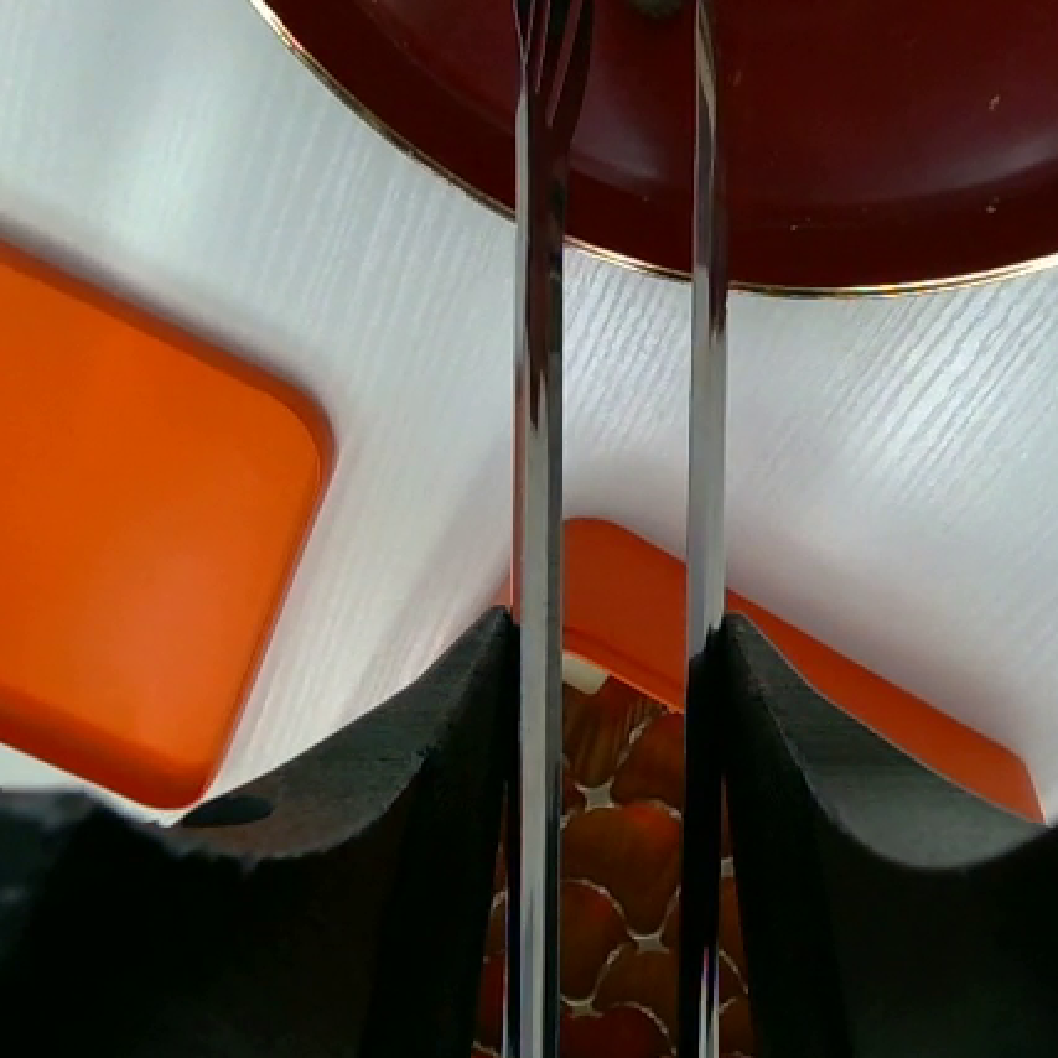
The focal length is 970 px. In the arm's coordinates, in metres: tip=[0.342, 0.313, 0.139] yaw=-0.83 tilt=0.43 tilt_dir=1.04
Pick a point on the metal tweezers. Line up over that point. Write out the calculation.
Metal tweezers: at (533, 900)
Spot straight below the gripper: (684, 367)
Offset right in the picture ≈ -0.004 m
Offset up in the picture ≈ -0.016 m
Picture right, in the arm's axes = (cos(yaw), sin(yaw)) = (cos(-0.83), sin(-0.83)) = (0.675, -0.738)
Picture up, in the arm's axes = (-sin(yaw), cos(yaw)) = (0.738, 0.675)
Move = offset right × picture right + offset up × picture up = -0.004 × (0.675, -0.738) + (-0.016) × (0.738, 0.675) = (-0.015, -0.008) m
Target = tip + move = (0.342, 0.313) + (-0.015, -0.008) = (0.327, 0.305) m
Length of the move = √((-0.015)² + (-0.008)²) = 0.017 m
Lined up before moving (within 0.02 m)? 0.017 < 0.02, so yes
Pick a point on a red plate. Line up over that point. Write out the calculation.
Red plate: at (979, 95)
Spot straight below the gripper: (684, 367)
Offset right in the picture ≈ 0.064 m
Offset up in the picture ≈ 0.069 m
Picture right, in the arm's axes = (cos(yaw), sin(yaw)) = (cos(-0.83), sin(-0.83)) = (0.675, -0.738)
Picture up, in the arm's axes = (-sin(yaw), cos(yaw)) = (0.738, 0.675)
Move = offset right × picture right + offset up × picture up = 0.064 × (0.675, -0.738) + 0.069 × (0.738, 0.675) = (0.094, -0.001) m
Target = tip + move = (0.342, 0.313) + (0.094, -0.001) = (0.436, 0.312) m
Length of the move = √(0.094² + (-0.001)²) = 0.094 m
Lined up before moving (within 0.02 m)? 0.094 ≥ 0.02, so no
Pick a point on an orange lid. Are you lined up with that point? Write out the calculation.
Orange lid: at (80, 491)
Spot straight below the gripper: (684, 367)
Offset right in the picture ≈ -0.187 m
Offset up in the picture ≈ -0.051 m
Picture right, in the arm's axes = (cos(yaw), sin(yaw)) = (cos(-0.83), sin(-0.83)) = (0.675, -0.738)
Picture up, in the arm's axes = (-sin(yaw), cos(yaw)) = (0.738, 0.675)
Move = offset right × picture right + offset up × picture up = -0.187 × (0.675, -0.738) + (-0.051) × (0.738, 0.675) = (-0.164, 0.104) m
Target = tip + move = (0.342, 0.313) + (-0.164, 0.104) = (0.178, 0.417) m
Length of the move = √((-0.164)² + 0.104²) = 0.194 m
Lined up (within 0.02 m)? 0.194 ≥ 0.02, so no
